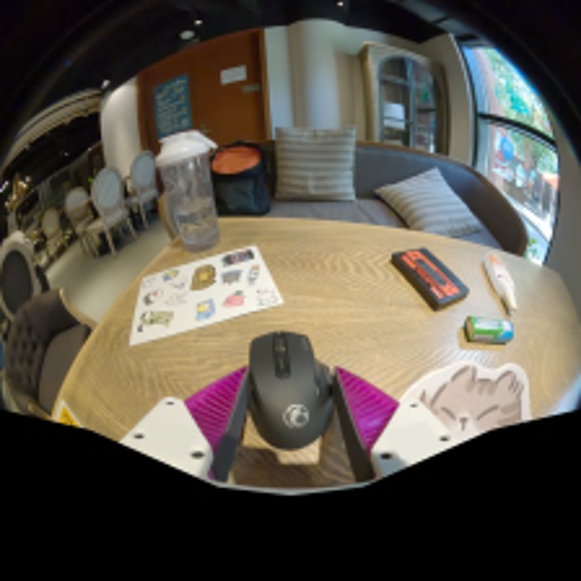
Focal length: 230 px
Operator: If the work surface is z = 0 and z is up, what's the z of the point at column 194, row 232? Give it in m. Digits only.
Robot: 0.043
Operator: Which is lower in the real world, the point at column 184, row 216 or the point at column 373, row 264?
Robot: point at column 373, row 264
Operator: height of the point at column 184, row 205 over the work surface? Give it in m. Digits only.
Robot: 0.098
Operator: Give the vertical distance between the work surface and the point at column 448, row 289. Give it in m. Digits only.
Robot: 0.015
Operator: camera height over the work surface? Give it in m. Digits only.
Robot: 0.204
